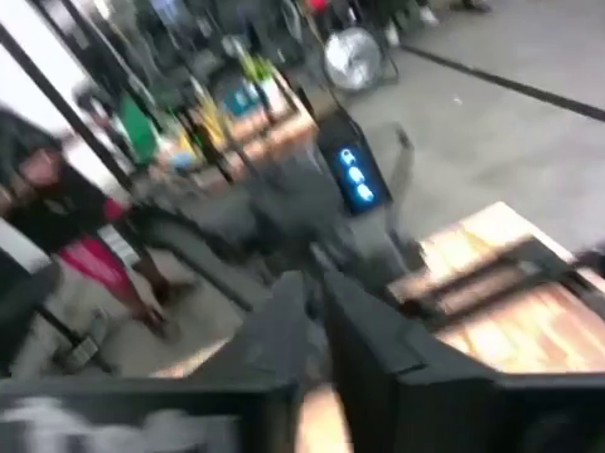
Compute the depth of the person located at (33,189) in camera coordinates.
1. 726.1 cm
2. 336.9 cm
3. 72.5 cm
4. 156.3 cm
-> 4
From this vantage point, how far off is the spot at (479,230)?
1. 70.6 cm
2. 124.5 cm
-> 1
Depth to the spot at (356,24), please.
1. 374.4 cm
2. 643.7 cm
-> 1
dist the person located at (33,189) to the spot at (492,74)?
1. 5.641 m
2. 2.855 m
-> 2
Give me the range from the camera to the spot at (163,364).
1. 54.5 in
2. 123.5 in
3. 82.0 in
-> 3
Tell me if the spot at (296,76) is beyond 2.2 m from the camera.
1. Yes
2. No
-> 1
